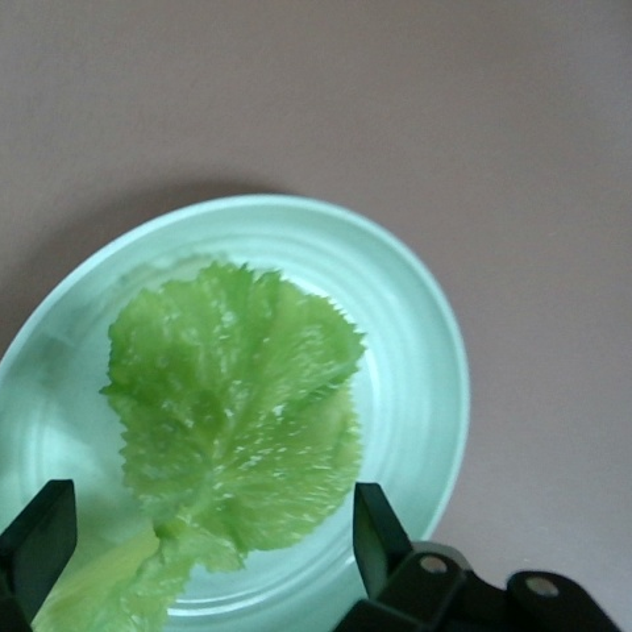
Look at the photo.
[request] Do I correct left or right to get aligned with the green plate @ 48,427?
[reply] left
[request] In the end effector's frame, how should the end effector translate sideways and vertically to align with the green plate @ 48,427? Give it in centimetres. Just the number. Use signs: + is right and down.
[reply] -5.9, -2.4
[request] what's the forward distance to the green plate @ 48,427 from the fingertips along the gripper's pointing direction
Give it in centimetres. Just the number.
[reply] 1.4
